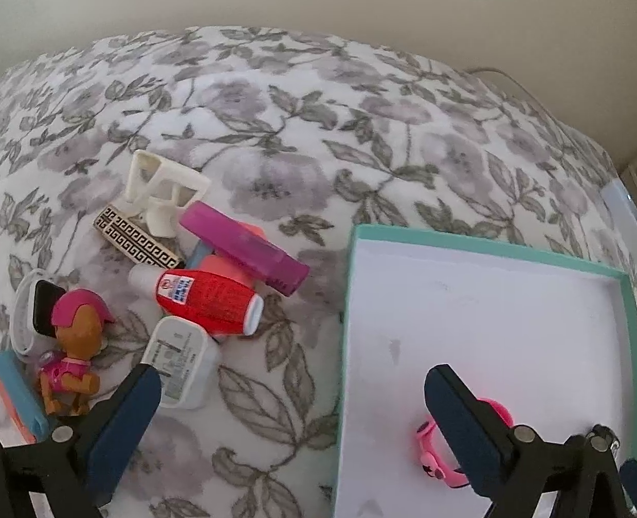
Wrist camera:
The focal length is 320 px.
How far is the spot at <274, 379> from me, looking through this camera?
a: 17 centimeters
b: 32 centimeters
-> a
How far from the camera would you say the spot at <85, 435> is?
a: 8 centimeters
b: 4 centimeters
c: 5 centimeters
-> c
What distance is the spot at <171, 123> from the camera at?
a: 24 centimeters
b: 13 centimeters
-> a
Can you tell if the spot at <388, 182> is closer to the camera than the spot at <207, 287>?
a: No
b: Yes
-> a
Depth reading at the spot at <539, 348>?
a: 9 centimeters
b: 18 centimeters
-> b
